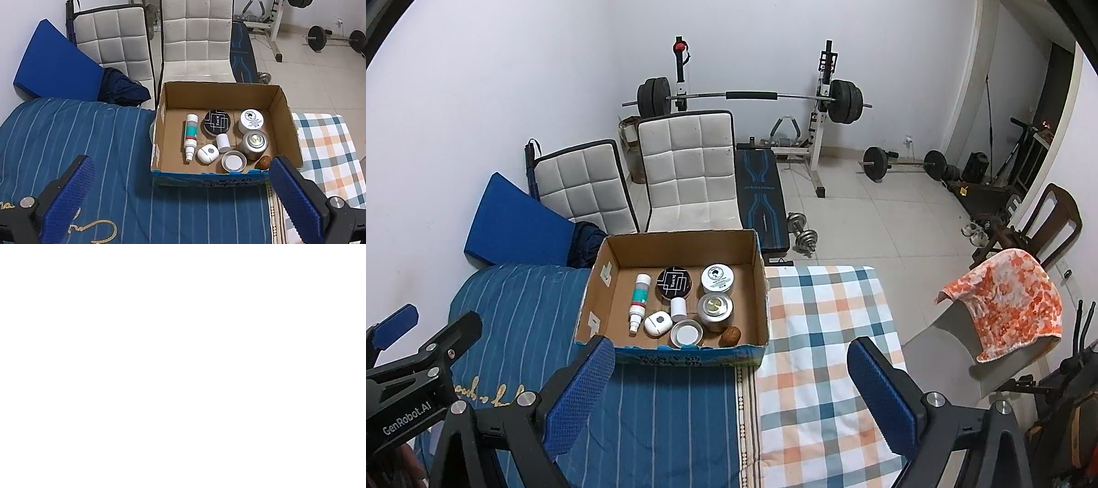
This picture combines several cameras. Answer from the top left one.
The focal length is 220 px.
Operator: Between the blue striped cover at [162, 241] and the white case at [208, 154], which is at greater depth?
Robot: the white case
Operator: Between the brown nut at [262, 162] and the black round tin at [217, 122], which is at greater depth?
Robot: the black round tin
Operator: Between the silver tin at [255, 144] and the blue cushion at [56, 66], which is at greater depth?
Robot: the blue cushion
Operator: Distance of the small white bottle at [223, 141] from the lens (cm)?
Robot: 55.3 cm
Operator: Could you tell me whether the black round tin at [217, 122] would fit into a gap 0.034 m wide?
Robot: no
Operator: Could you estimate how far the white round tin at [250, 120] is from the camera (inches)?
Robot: 22.4 in
